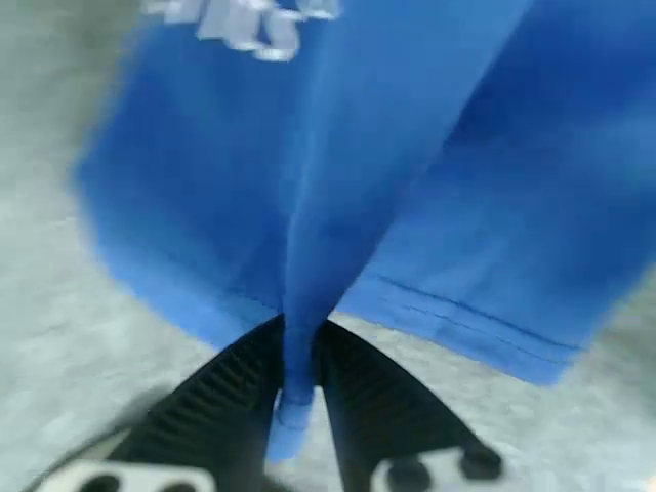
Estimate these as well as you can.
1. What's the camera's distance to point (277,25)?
13.2cm
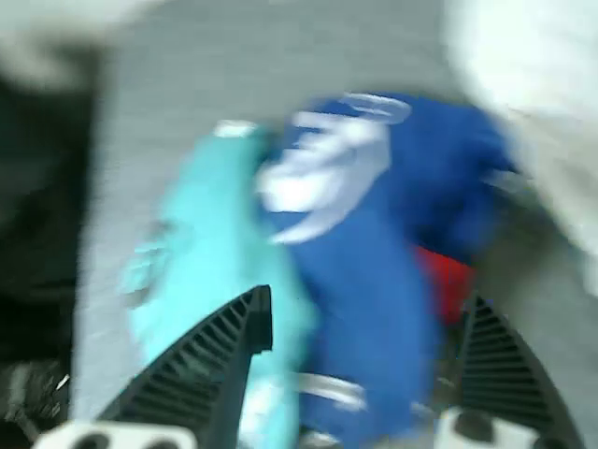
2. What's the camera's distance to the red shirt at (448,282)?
23.7cm
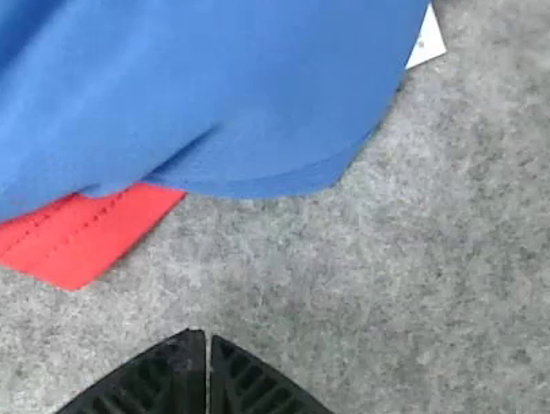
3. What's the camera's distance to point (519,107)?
14.6cm
